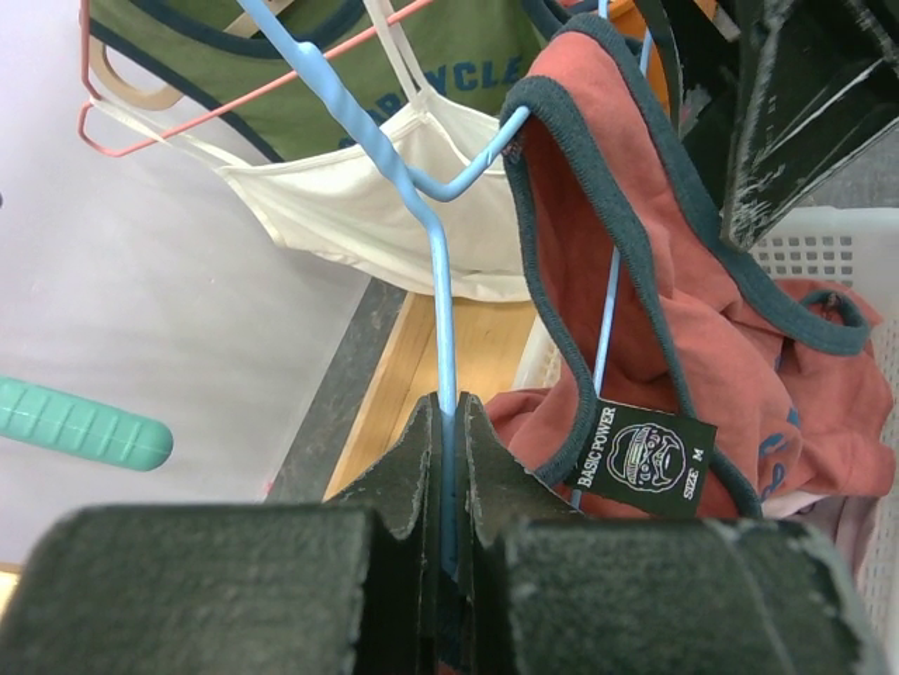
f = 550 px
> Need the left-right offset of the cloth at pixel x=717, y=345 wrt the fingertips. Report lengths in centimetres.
Right 11.3 cm
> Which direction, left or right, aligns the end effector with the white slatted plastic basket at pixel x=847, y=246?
Right
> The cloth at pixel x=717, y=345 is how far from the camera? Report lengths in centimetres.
Approx. 23.4 cm
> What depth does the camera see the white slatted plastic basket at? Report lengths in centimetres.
Approx. 37.2 cm
